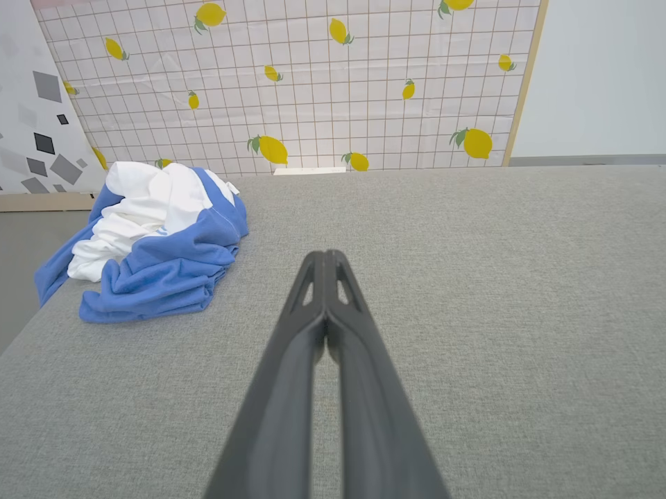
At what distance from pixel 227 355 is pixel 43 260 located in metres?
1.04

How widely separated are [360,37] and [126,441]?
890 mm

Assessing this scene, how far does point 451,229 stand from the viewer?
361mm

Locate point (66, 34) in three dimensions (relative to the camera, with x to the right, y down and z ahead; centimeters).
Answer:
(-68.6, -55.4, 78.0)

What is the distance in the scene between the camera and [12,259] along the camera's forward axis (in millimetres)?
946

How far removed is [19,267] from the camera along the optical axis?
915mm

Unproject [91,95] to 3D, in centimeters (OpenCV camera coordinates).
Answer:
(-67.8, -43.5, 87.5)

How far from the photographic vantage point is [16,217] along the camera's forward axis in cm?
113.5

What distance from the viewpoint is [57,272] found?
0.38 m

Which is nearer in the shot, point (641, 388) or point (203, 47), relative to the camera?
point (641, 388)

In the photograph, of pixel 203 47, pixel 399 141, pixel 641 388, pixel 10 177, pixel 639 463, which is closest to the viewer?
pixel 639 463

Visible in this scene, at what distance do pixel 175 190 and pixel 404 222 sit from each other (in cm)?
23.8

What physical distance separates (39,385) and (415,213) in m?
0.39

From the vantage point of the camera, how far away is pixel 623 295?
0.28 meters

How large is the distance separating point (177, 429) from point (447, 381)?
184 millimetres

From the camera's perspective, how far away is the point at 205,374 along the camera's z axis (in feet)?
0.81

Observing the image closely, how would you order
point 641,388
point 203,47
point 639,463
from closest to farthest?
point 639,463
point 641,388
point 203,47

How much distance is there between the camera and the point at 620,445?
20.7cm

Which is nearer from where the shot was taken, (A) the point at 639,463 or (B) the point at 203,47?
(A) the point at 639,463

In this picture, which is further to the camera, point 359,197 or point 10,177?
point 10,177

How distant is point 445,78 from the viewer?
0.85 metres

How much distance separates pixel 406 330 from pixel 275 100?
2.646 ft

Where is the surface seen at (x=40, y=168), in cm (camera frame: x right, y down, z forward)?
(-95.8, -26.5, 101.5)
